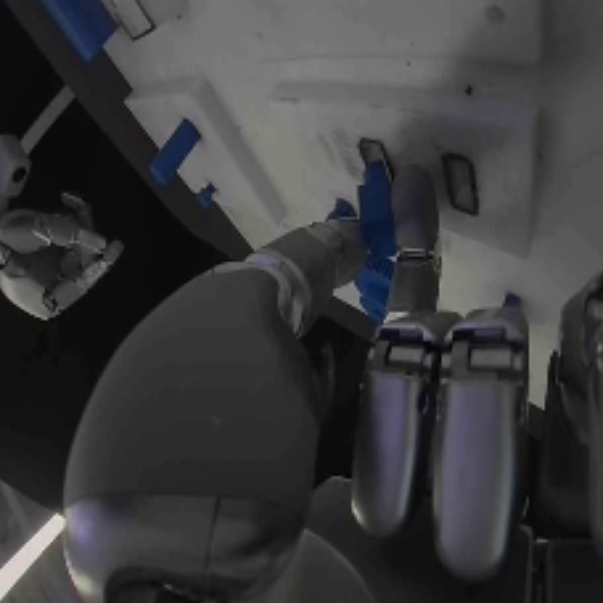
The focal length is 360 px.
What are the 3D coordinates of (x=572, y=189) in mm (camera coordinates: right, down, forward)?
(85, -28, 90)

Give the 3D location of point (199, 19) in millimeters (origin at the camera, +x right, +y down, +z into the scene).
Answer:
(-54, -111, 156)

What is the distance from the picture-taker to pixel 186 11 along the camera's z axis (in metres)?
0.156

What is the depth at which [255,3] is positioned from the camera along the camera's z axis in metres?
0.113

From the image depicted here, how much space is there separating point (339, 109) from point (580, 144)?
8.5 centimetres

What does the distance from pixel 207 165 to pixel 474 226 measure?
20.8 cm

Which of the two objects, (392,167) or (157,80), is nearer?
(392,167)

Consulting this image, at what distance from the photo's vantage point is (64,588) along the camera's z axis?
167.5 centimetres

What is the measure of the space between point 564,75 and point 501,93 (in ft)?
0.068

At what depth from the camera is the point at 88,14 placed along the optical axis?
18.4cm

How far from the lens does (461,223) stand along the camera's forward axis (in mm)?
129

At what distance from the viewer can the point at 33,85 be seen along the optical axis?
1054 millimetres

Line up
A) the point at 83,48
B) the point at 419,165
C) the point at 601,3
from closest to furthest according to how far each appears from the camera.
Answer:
1. the point at 601,3
2. the point at 419,165
3. the point at 83,48

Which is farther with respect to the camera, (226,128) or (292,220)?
(292,220)

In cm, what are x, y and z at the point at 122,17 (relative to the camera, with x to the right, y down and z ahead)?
(-9.9, -11.9, 15.8)

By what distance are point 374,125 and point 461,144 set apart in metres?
0.035

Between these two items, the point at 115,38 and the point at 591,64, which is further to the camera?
the point at 115,38

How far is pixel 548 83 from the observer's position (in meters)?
0.073

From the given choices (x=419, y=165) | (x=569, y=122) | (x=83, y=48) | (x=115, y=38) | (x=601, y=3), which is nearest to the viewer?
(x=601, y=3)

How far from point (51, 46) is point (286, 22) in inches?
20.23

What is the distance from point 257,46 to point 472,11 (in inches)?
3.58

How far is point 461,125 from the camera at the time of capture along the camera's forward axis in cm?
9.6

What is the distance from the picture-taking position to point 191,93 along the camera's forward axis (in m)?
0.197
